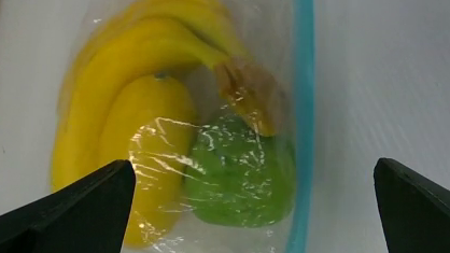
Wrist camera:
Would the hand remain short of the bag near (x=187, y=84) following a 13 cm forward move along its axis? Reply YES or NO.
NO

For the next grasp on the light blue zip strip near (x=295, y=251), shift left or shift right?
It's right for the light blue zip strip.

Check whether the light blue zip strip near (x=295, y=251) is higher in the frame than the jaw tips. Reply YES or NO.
NO.

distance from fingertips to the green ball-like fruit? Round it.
7 cm from the fingertips.

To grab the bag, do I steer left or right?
Hmm, left.

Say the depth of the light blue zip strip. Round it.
Approximately 27 cm.

